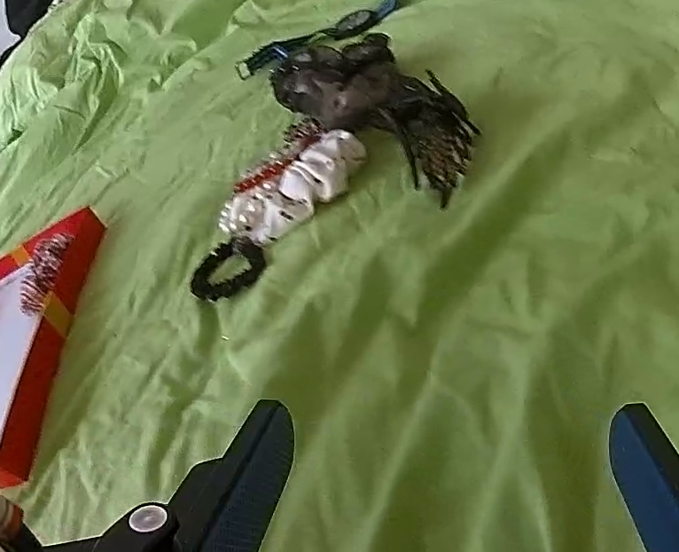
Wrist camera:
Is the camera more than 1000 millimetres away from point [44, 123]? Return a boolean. False
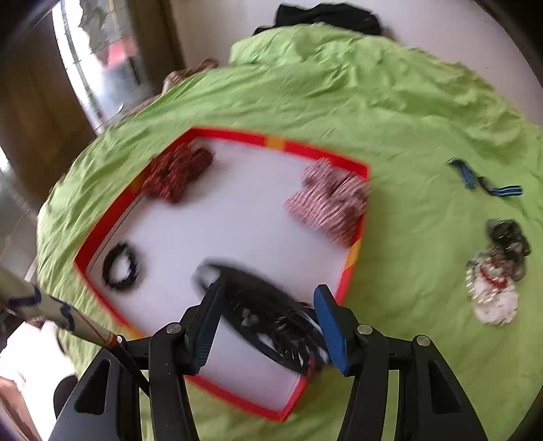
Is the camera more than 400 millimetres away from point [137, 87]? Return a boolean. True
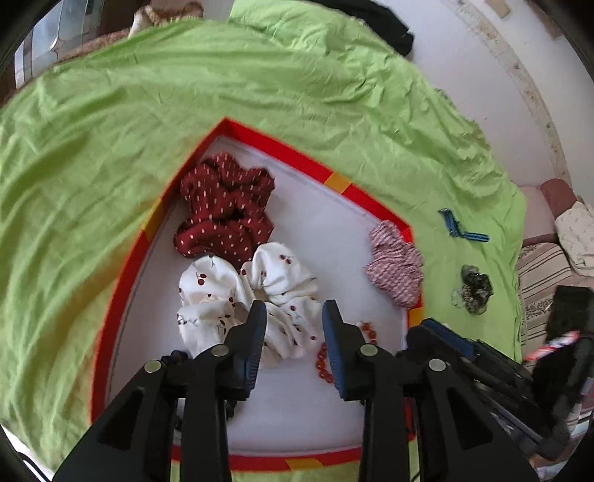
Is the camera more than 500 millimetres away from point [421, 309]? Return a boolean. False
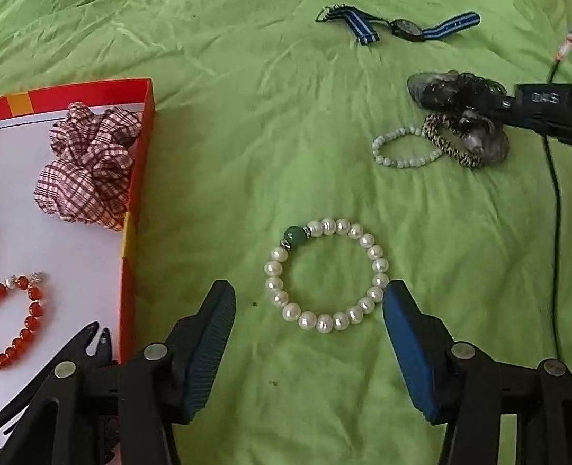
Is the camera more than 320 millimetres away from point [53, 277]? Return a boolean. False
